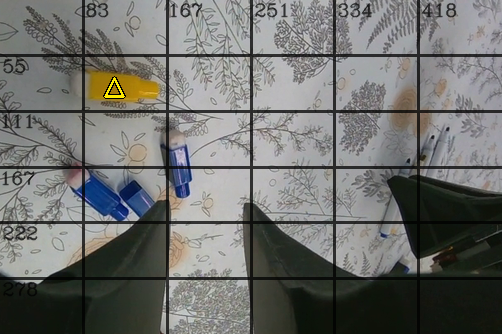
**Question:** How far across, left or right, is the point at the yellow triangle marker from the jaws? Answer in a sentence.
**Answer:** The side offset from the fingertips to the point at the yellow triangle marker works out to 45 mm left.

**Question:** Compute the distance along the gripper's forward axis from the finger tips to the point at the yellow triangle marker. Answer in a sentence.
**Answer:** Ignoring sideways offset, the point at the yellow triangle marker is ahead of the fingertips along the gripper's axis by 54 mm.

